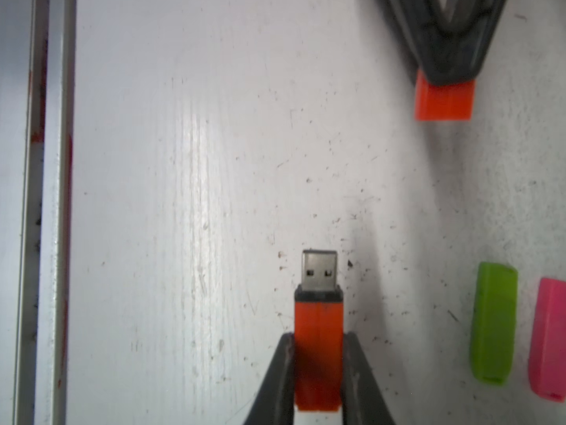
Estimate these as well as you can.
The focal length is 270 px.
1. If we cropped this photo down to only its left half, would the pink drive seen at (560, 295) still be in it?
no
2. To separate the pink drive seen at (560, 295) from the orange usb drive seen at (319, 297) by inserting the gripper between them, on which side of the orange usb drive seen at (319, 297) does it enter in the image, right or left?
right
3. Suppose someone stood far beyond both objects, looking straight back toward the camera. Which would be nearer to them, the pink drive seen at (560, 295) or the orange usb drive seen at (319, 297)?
the pink drive
